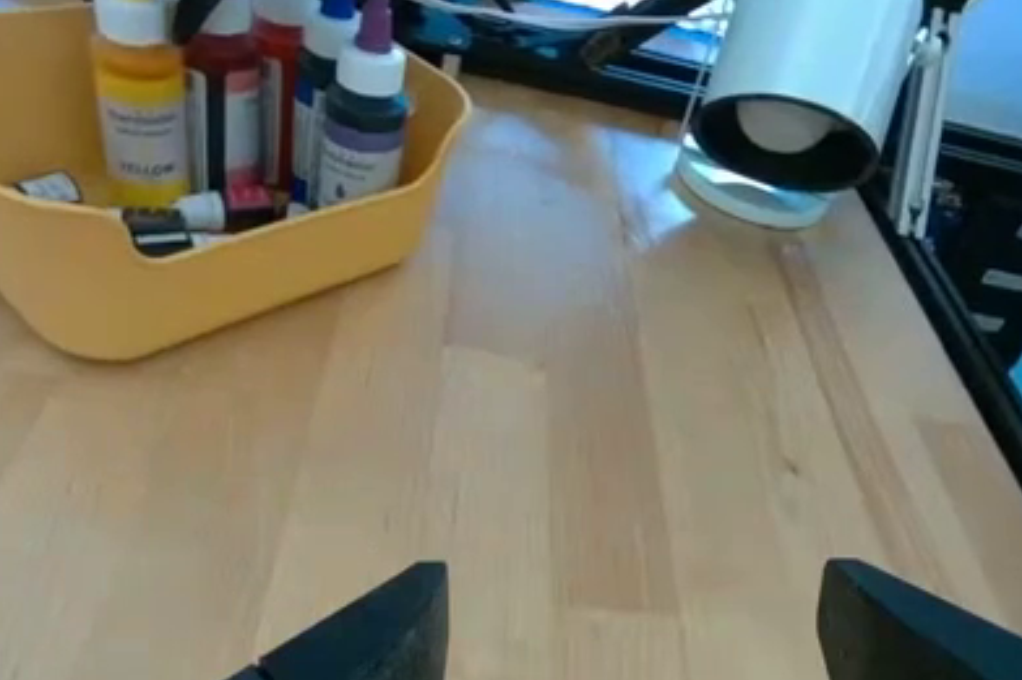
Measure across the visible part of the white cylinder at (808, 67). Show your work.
Physical span ≈ 9.5 cm
Opposite edges: (727, 42), (896, 95)
Span in pixels = √((896 − 727)² + (95 − 42)²) = 177 px
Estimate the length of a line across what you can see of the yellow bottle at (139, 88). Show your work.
Physical span ≈ 3.4 cm
Opposite edges: (96, 93), (184, 83)
Span in pixels = √((184 − 96)² + (93 − 83)²) = 89 px
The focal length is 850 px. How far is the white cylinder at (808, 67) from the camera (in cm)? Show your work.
Depth = focal length × physical span / span in pixels = 850 × 9.5 / 177 = 45.6 cm
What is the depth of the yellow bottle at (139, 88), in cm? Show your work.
Depth = focal length × physical span / span in pixels = 850 × 3.4 / 89 = 32.5 cm
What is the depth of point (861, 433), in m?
0.397
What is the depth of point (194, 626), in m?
0.249
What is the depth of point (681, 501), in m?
0.338
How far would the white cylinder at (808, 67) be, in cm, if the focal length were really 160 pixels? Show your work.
Depth = focal length × physical span / span in pixels = 160 × 9.5 / 177 = 8.6 cm
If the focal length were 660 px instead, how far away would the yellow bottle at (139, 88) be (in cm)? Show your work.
Depth = focal length × physical span / span in pixels = 660 × 3.4 / 89 = 25.2 cm
